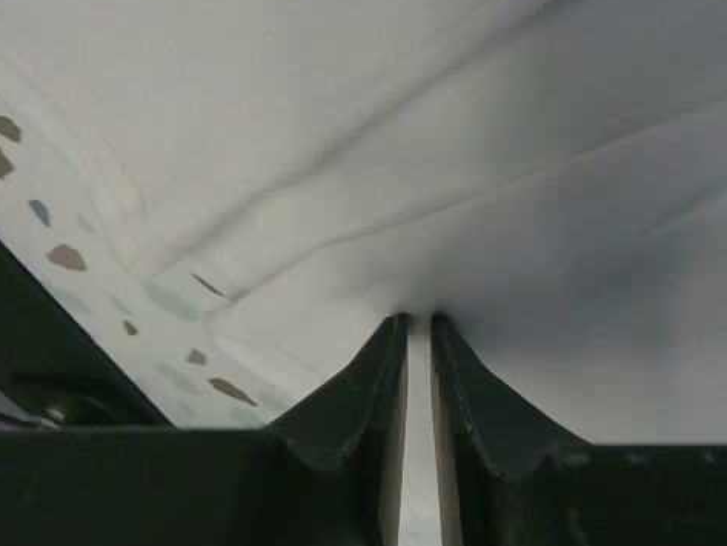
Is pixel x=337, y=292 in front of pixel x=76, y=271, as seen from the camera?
yes
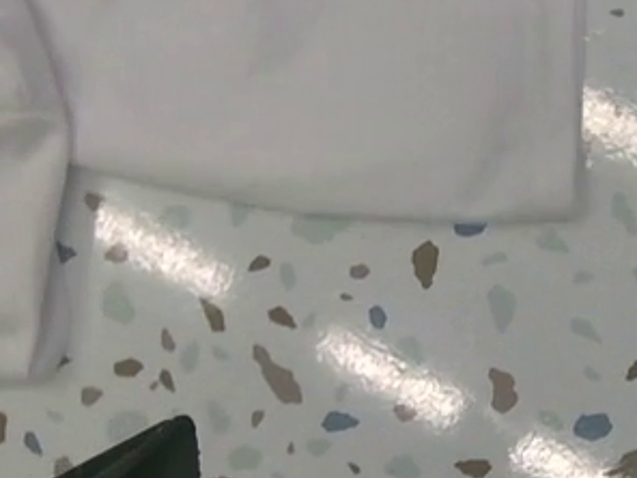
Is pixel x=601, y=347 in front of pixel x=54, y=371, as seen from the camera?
yes
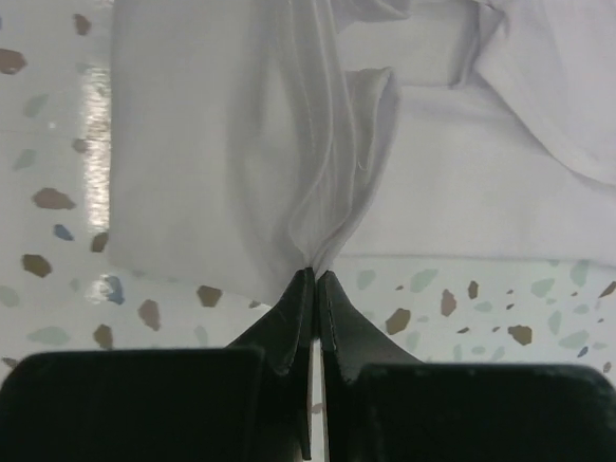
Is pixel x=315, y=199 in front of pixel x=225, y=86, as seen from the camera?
yes
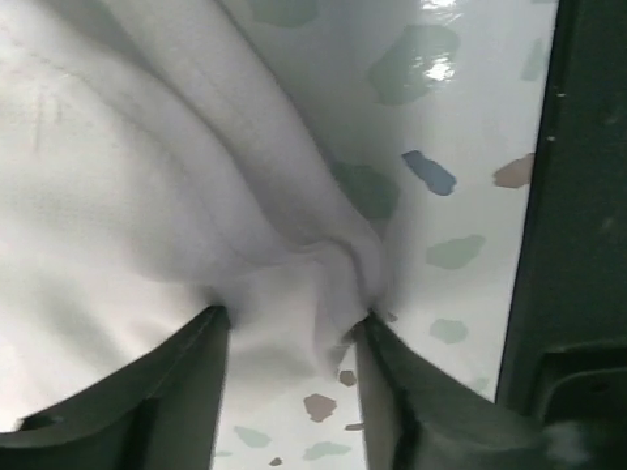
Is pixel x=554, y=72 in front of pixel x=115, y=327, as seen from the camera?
yes
